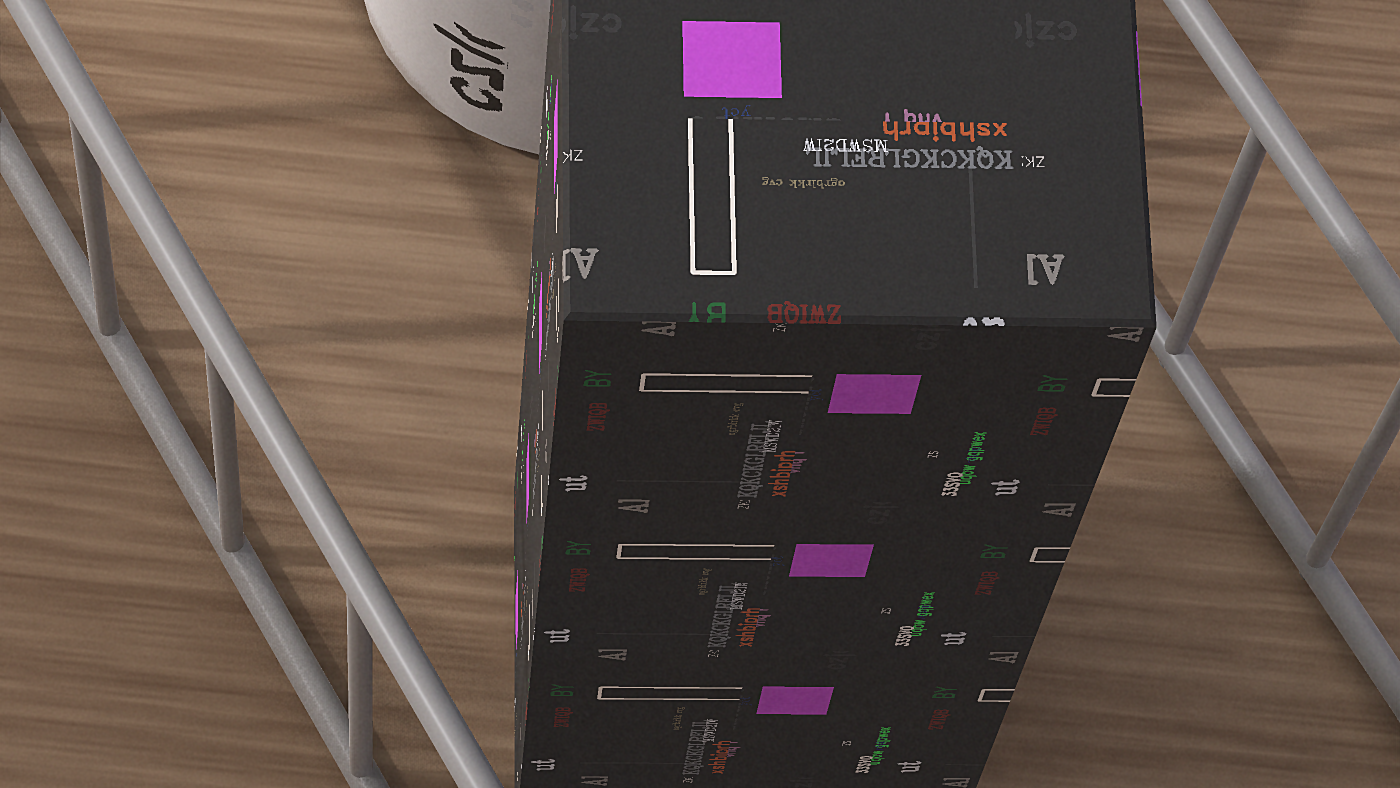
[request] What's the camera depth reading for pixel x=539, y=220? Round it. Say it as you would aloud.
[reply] sixty-four centimetres
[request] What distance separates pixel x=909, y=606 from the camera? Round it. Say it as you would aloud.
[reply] sixty-three centimetres
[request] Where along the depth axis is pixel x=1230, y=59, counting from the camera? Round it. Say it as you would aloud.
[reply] sixty-nine centimetres
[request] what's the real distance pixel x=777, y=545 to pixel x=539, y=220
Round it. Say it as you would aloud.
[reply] six centimetres
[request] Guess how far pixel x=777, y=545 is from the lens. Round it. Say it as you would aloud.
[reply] sixty-one centimetres
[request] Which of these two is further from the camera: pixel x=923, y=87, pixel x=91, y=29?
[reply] pixel x=91, y=29
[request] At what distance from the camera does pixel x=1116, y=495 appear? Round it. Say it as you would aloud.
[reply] seventy-seven centimetres
